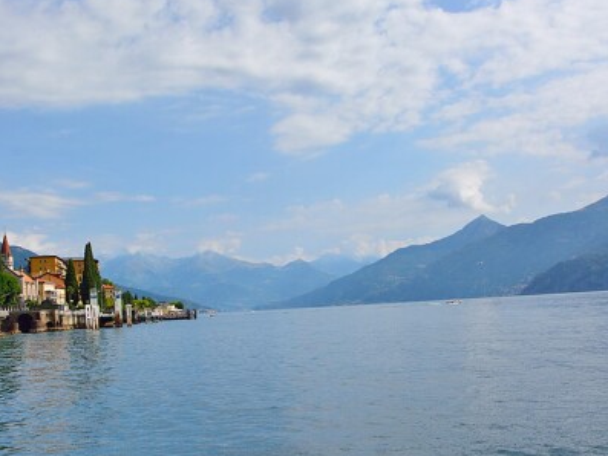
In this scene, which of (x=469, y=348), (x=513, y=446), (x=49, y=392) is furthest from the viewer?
(x=469, y=348)

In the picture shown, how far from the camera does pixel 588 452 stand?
22308 mm

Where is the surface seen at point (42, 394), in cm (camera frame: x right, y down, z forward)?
(-1541, 977, 4178)

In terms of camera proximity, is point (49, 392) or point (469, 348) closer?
point (49, 392)

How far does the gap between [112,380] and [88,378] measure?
242cm

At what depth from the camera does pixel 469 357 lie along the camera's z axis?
5480 cm

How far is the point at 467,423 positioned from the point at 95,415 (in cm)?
1687

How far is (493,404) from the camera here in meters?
31.5

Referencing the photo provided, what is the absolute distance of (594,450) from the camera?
2252 cm

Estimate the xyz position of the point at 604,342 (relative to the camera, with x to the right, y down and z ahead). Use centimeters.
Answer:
(2584, 983, 6217)

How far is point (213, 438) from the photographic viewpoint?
2656 cm

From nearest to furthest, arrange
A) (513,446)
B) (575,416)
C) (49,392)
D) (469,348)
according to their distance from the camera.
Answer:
(513,446) → (575,416) → (49,392) → (469,348)

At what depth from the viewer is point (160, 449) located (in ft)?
82.2

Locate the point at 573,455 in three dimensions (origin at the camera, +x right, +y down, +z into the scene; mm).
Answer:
(8247, 6963, 21985)

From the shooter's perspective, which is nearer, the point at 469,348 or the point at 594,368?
the point at 594,368

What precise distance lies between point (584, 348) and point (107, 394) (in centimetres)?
3741

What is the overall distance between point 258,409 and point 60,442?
32.0 ft

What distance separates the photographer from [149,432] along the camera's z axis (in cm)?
2844

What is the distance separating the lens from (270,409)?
33.2 m

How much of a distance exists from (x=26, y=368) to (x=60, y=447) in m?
37.4

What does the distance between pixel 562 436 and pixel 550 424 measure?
7.24ft

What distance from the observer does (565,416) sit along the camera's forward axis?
92.2 feet
